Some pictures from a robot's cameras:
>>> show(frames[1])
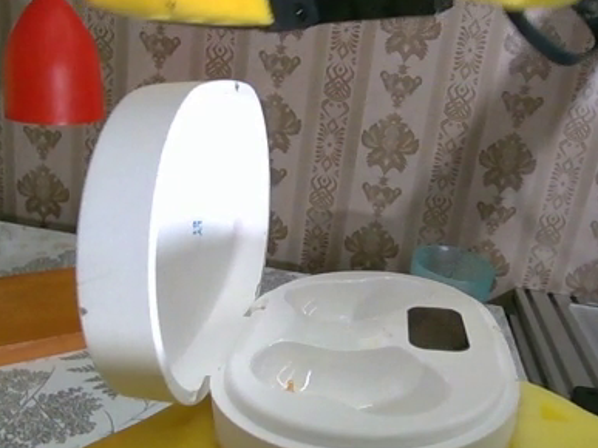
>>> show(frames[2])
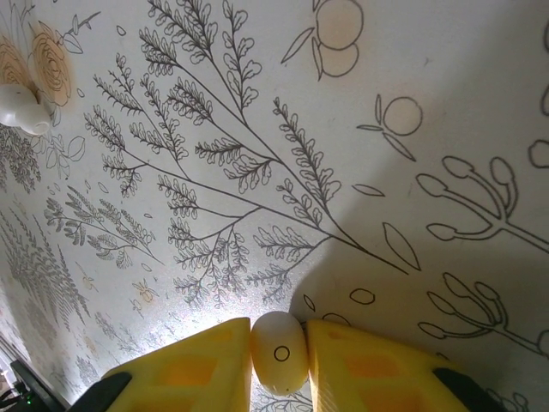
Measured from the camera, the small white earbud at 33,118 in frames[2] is 14 cm away.
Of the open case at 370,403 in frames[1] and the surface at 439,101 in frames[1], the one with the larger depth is the surface at 439,101 in frames[1].
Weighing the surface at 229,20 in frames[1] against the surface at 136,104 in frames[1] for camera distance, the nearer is the surface at 136,104 in frames[1].
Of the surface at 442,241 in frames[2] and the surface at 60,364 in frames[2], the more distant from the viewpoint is the surface at 60,364 in frames[2].
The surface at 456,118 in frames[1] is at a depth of 68 cm.
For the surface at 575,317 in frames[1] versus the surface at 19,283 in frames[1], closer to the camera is the surface at 19,283 in frames[1].
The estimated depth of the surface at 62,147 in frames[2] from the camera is 15 cm.
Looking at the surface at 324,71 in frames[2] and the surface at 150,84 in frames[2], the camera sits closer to the surface at 324,71 in frames[2].
